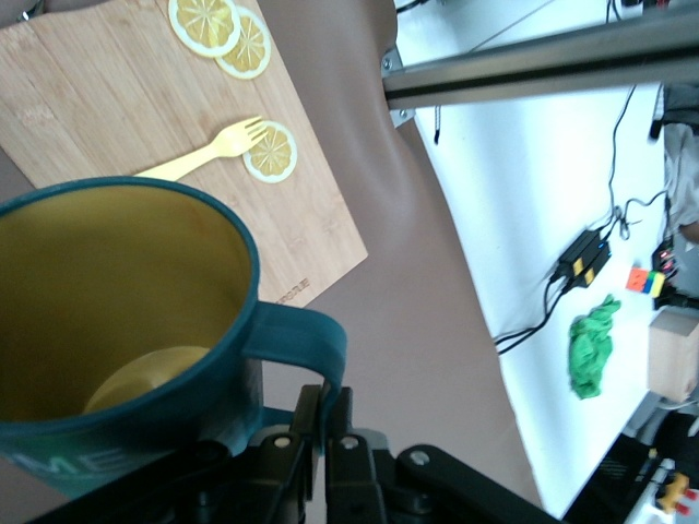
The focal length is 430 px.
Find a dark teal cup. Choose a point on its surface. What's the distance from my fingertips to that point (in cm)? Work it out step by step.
Where the fingertips would meet: pixel (326, 426), depth ≈ 16.4 cm
Dark teal cup: pixel (125, 268), depth ≈ 15.3 cm
Ahead = object depth - fingertip depth = 15.3 - 16.4 = -1.1 cm
Right of the fingertips ≈ -7.3 cm
Down from the fingertips ≈ -6.2 cm
Total distance = sqrt(ahead^2 + right^2 + down^2) = sqrt((-1.1)^2 + (-7.3)^2 + (-6.2)^2) = 9.6 cm
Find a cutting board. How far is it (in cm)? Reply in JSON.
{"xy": [105, 95], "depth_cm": 33.2}
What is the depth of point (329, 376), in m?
0.121
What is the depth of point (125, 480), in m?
0.101
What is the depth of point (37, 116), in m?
0.311
